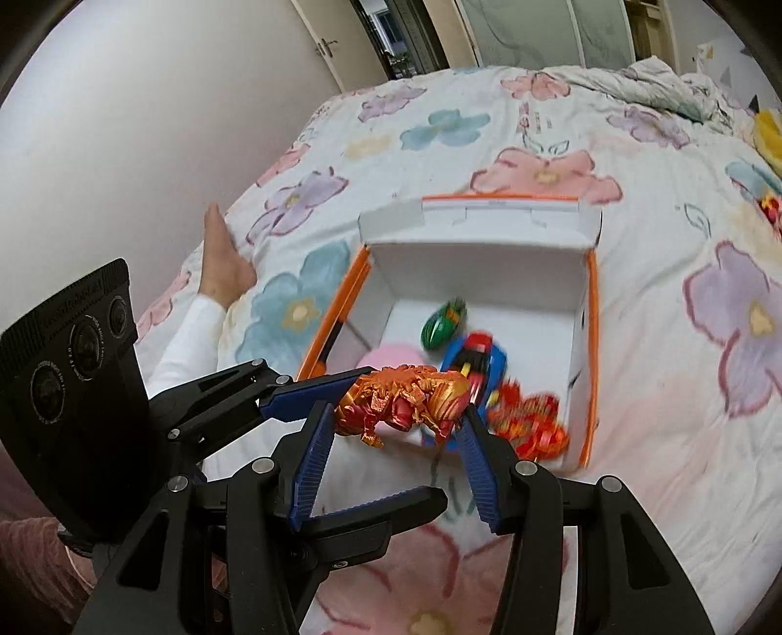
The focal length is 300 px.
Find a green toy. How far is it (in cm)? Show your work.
Location: (441, 327)
Opposite edges: (422, 346), (465, 303)
Size in pixels = √((465 - 422)² + (346 - 303)²) = 61 px
Actual size ≈ 5.9 cm
Depth = focal length · actual size / size in pixels = 300 · 5.9 / 61 = 29.0 cm
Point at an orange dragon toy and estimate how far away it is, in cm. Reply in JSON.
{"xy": [405, 395], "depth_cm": 11.7}
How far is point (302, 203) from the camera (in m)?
0.572
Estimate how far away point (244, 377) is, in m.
0.145
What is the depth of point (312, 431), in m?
0.094
